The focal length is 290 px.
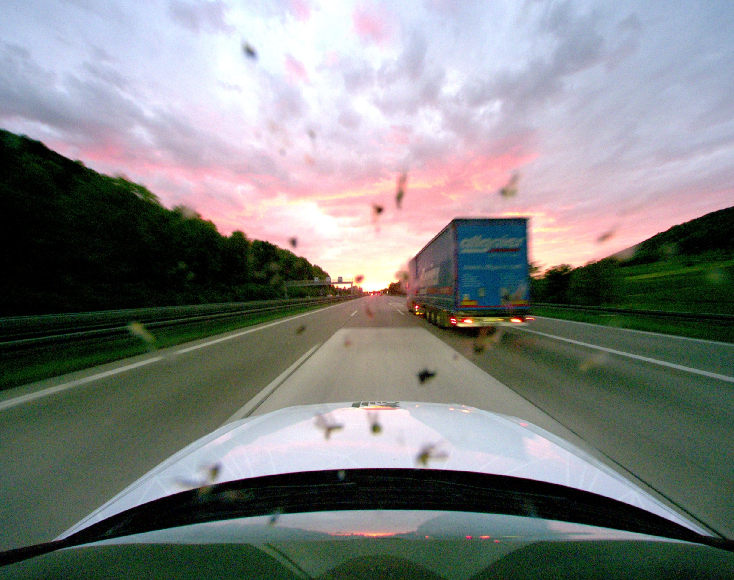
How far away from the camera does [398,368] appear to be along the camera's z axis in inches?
226

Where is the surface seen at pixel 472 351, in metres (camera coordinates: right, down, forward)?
(2.68, 1.52, 7.32)

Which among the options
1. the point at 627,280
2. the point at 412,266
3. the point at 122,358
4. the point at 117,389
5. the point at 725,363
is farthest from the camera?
the point at 627,280

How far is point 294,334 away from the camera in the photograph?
11020 mm

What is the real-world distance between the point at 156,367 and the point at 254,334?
5070 mm

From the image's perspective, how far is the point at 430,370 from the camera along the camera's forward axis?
553 cm

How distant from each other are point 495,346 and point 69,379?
932 centimetres

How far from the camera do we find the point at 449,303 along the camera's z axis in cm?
1049

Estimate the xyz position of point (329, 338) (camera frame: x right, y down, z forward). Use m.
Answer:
(-1.24, 1.61, 9.93)

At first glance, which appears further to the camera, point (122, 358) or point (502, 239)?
point (502, 239)

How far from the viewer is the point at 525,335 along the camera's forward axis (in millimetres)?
9862

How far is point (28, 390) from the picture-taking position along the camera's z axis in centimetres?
487

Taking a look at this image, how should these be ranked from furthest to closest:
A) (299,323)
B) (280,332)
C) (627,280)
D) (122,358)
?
(627,280), (299,323), (280,332), (122,358)

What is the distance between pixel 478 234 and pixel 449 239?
1.77 meters

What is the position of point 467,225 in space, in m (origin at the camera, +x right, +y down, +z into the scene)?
(3.05, -1.89, 8.75)

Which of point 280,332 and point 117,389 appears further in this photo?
point 280,332

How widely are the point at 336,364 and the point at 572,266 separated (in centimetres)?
7939

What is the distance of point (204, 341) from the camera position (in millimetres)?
9934

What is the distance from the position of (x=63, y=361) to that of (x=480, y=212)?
10.8m

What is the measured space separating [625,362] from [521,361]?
1.98 meters

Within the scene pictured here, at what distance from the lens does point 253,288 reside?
77000 mm

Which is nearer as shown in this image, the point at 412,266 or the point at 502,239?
the point at 502,239

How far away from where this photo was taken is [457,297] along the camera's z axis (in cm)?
936
